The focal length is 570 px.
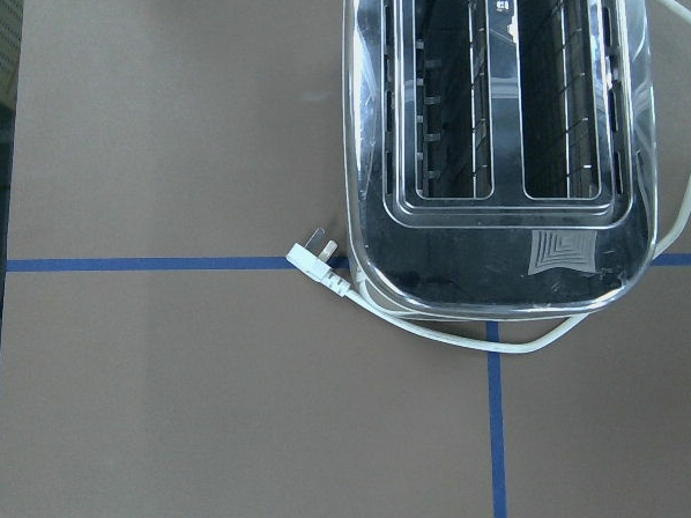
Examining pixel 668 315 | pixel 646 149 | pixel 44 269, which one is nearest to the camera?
pixel 646 149

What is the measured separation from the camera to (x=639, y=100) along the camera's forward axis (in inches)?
10.70

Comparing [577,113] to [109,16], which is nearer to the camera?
[577,113]

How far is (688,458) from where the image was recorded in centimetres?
41.3

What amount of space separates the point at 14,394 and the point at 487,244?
392 mm

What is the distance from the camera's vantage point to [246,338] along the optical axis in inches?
17.78

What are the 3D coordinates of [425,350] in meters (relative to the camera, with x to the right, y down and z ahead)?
(0.063, 0.072, 0.440)

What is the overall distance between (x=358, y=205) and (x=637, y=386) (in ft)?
0.97

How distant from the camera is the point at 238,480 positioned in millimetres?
436

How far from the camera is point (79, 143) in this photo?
485mm

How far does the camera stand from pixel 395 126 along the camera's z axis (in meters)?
0.28

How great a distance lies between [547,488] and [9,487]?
407mm

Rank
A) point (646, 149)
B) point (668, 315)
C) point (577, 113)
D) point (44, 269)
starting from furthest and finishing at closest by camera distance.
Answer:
point (44, 269) > point (668, 315) > point (577, 113) > point (646, 149)

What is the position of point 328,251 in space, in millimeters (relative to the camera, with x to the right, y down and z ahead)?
(-13, -6, 450)

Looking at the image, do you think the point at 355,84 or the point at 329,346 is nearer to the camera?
the point at 355,84

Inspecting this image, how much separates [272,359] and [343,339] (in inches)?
2.27

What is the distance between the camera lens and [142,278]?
46.4cm

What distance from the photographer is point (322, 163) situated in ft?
1.54

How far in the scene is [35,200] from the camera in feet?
1.58

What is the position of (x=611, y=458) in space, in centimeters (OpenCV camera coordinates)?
(20.5, 15.4, 41.8)

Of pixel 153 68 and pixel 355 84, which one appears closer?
pixel 355 84

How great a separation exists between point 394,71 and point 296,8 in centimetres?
25.0

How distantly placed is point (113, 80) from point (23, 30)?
94 mm
